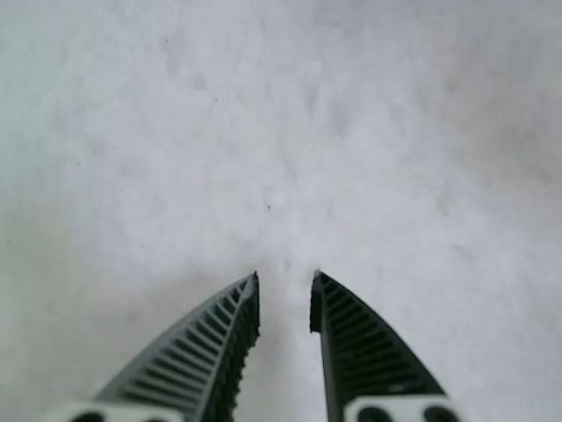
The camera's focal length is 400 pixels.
Give me the direct distance from the surface at (95, 145) to the surface at (488, 243). (Unit: centimeters)
16.4 cm
From the viewpoint of this shot, is the surface at (28, 170) under 13 cm away?
no
i need the depth for the surface at (250, 263)
(Unit: centimeters)
15.4 cm
